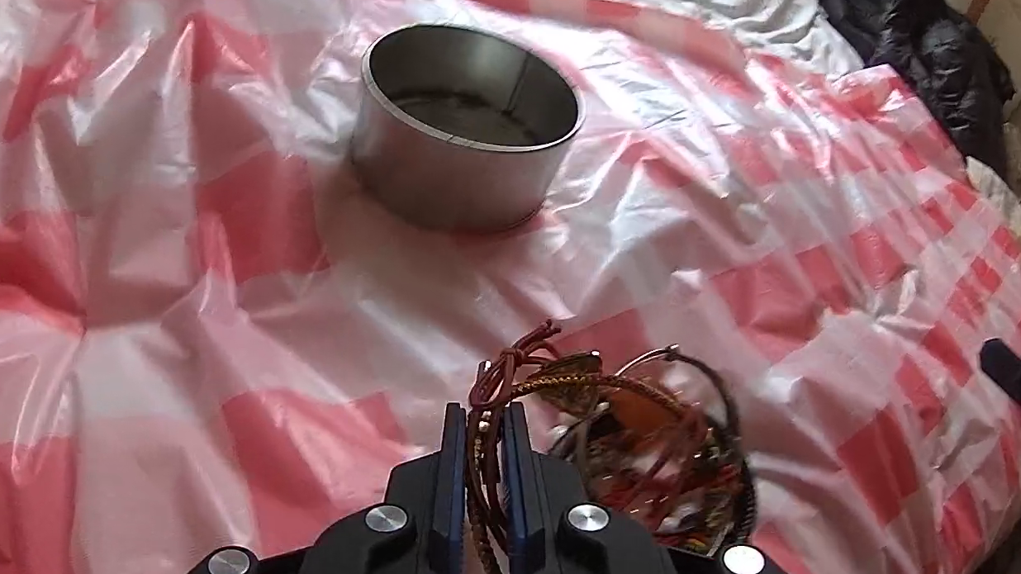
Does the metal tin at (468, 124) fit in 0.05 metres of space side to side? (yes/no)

no

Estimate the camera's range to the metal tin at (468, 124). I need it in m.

0.258

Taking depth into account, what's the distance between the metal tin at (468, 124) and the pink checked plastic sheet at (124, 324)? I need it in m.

0.191

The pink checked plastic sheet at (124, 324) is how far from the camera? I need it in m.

0.146

